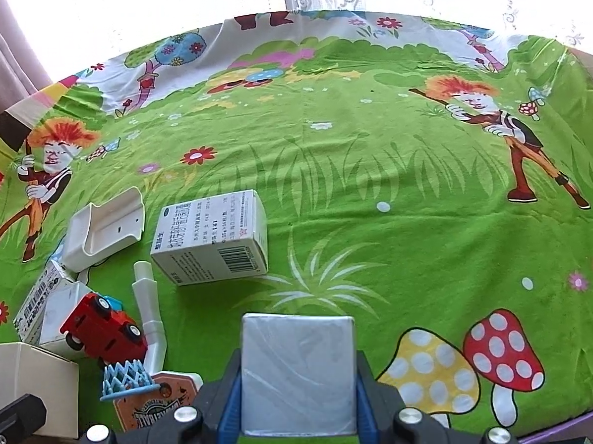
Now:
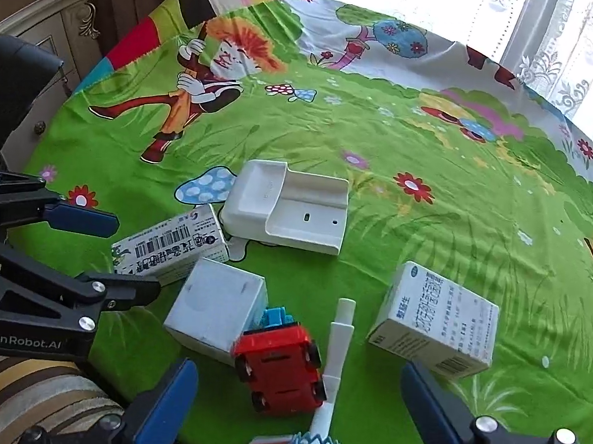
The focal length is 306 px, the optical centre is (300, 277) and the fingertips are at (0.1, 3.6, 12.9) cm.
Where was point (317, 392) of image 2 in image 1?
[129, 335]
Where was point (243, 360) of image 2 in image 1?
[70, 335]
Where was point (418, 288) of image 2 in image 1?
[169, 221]
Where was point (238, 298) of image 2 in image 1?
[68, 303]
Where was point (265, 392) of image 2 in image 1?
[99, 353]
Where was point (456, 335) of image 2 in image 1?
[208, 232]
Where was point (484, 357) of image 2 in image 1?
[243, 233]
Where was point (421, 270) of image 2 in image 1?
[171, 207]
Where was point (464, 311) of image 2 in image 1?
[213, 212]
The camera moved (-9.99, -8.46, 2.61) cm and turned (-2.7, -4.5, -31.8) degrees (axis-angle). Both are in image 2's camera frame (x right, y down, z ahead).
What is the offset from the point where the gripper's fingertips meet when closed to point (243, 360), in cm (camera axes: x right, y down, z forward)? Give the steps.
Same point in image 1: (70, 335)
Lens distortion: too large to triangulate
Depth by eye: about 12.7 cm
Right of the camera: about -2.4 cm
Down from the camera: about 3.6 cm
From the fingertips = (right, down, depth) - fingertips = (-2.4, 3.6, 12.7) - (0.1, 3.6, 12.9) = (-2.5, 0.0, -0.2) cm
Between the fingers? maybe
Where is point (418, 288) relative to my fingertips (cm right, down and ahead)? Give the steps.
Same point in image 1: (169, 221)
Lens distortion: too large to triangulate
Depth by eye: about 15.7 cm
Right of the camera: about 6.4 cm
Down from the camera: about 0.6 cm
From the fingertips = (right, down, depth) - fingertips = (6.4, 0.6, 15.7) - (0.1, 3.6, 12.9) = (6.3, -3.0, 2.8) cm
Between the fingers? no
